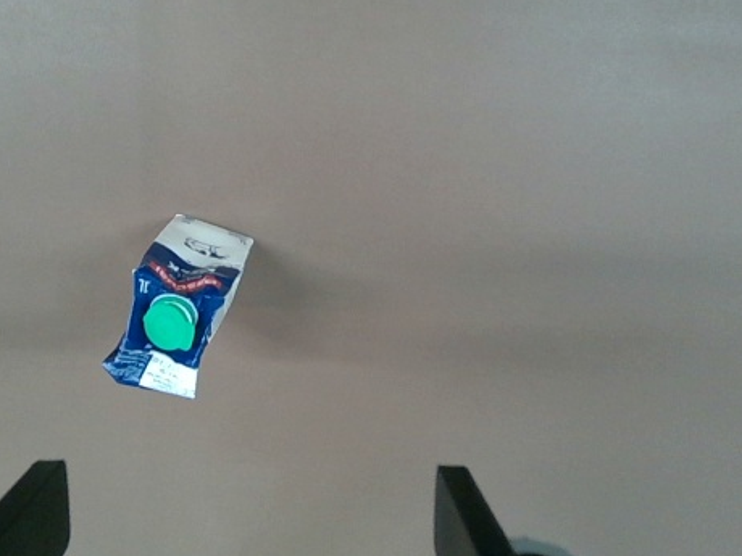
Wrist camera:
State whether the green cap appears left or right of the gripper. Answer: left
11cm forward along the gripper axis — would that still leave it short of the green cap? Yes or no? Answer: Yes
